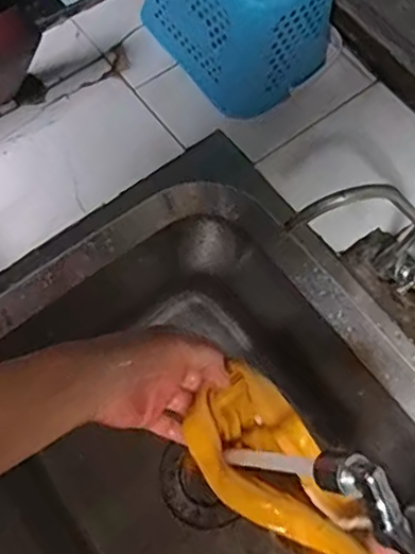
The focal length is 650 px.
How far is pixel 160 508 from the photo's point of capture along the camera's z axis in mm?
745

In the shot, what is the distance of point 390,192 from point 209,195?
237 millimetres

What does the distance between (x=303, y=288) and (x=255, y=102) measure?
207 mm

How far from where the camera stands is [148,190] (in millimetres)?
651

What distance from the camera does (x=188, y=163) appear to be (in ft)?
2.169

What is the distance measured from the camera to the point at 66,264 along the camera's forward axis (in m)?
0.620

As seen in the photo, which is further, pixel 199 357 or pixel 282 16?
pixel 282 16

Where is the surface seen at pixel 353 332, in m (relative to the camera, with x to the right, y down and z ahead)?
(0.138, 0.051, 0.616)

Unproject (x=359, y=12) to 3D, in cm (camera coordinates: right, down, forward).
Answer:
(16.5, -28.7, 67.5)

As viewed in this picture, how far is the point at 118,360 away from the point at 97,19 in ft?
1.440

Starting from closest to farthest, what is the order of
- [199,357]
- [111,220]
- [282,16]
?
[199,357], [282,16], [111,220]

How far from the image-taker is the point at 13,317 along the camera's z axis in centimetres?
60.9

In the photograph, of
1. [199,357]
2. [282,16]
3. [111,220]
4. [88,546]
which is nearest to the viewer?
[199,357]

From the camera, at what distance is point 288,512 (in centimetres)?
53.3

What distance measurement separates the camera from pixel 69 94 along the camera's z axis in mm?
677

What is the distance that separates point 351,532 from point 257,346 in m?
0.295

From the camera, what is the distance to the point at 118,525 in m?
0.736

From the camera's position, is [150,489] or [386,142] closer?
[386,142]

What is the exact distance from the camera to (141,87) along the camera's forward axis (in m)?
0.684

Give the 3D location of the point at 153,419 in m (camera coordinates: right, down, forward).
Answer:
(-0.039, 0.104, 0.496)

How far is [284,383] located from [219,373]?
1.020 ft

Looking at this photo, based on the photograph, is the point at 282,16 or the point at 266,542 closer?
the point at 282,16

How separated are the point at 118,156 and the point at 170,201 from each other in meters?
0.077
